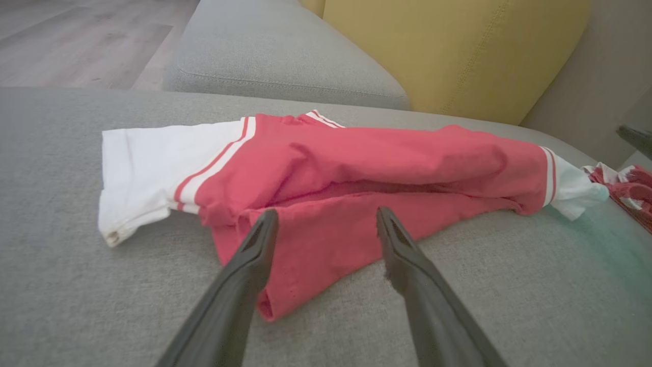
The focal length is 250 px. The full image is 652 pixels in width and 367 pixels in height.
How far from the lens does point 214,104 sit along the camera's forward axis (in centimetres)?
29.1

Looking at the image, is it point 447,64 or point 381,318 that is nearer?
point 381,318

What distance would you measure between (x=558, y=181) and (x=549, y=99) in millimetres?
599

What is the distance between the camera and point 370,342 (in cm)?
13.1

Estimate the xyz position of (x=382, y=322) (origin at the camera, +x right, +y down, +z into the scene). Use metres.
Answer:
(0.032, 0.072, 0.140)

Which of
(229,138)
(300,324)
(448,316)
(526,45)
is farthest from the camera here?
(526,45)

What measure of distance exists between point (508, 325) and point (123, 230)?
240mm

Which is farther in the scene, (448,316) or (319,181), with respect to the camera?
(319,181)

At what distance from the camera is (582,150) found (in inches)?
22.62

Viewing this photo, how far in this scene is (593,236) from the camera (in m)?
0.244

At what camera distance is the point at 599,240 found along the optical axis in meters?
0.242

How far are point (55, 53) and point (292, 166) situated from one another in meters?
1.726

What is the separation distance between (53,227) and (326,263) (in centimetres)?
16.1

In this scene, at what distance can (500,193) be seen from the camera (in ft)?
0.702

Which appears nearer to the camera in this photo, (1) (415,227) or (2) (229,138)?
(1) (415,227)

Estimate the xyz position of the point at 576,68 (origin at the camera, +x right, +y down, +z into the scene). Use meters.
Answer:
(0.608, -0.306, 0.568)

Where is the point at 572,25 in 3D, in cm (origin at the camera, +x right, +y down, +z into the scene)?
(54.0, -36.8, 50.5)

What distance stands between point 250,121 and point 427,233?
0.193m

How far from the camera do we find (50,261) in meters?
0.125

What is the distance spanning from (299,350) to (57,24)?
2.342 m

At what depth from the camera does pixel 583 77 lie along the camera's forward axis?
1.827ft

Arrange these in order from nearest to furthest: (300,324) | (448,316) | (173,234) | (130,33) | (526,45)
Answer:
(448,316)
(300,324)
(173,234)
(526,45)
(130,33)

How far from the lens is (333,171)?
158 mm
